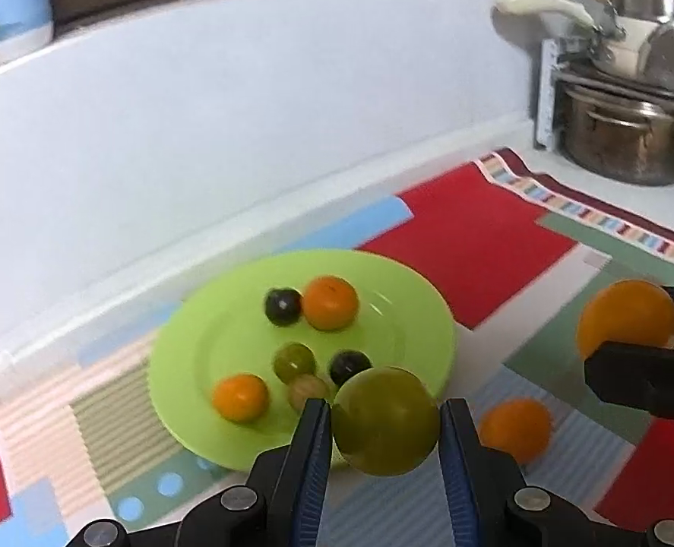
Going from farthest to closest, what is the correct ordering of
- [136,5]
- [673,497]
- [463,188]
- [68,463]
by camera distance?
[463,188] > [136,5] > [68,463] > [673,497]

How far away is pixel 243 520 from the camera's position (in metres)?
0.07

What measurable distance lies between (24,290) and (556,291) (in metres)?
0.43

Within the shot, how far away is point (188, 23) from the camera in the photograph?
30.5cm

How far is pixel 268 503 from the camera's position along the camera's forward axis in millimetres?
81

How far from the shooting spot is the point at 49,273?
0.32 meters

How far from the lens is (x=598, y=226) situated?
0.44 m

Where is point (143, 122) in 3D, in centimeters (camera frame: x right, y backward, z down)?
(-14.8, -31.9, -11.4)

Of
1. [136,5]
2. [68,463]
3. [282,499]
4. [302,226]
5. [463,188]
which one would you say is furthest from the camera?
[463,188]

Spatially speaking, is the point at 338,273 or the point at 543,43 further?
the point at 543,43

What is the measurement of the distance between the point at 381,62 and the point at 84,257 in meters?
0.33

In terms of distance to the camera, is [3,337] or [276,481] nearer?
[276,481]

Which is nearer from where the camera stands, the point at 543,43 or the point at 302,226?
the point at 302,226

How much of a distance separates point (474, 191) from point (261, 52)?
0.28m

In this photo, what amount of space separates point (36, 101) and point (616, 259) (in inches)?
19.78

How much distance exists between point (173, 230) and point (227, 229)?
0.05 meters

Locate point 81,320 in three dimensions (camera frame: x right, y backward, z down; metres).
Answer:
(-0.208, -0.336, 0.036)

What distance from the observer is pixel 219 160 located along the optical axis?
1.226ft

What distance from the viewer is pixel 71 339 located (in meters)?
0.33

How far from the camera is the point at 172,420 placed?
27.3 centimetres

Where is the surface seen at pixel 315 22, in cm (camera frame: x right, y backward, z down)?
(-2.3, -36.7, -22.0)

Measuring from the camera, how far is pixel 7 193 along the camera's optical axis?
271mm

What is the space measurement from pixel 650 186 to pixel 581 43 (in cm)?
24.0
